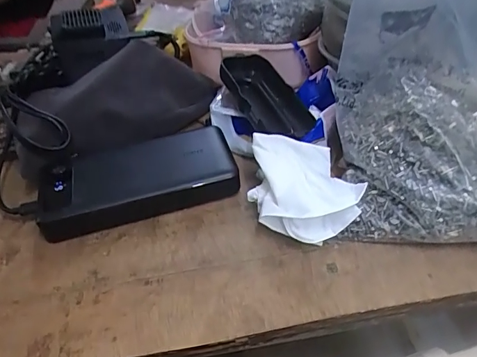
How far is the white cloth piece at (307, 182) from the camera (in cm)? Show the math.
Opposite edges: (253, 155), (367, 184)
True size: about 8.6 cm
Size in the image = sqrt((367 - 253)^2 + (184 - 155)^2) = 118 px
Focal length: about 420 px
Distance = focal length * true size / size in the image = 420 * 8.6 / 118 = 30.6 cm
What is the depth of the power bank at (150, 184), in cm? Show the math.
Opposite edges: (38, 208), (234, 157)
True size: about 16.5 cm
Size in the image = sqrt((234 - 38)^2 + (208 - 157)^2) = 203 px
Distance = focal length * true size / size in the image = 420 * 16.5 / 203 = 34.1 cm
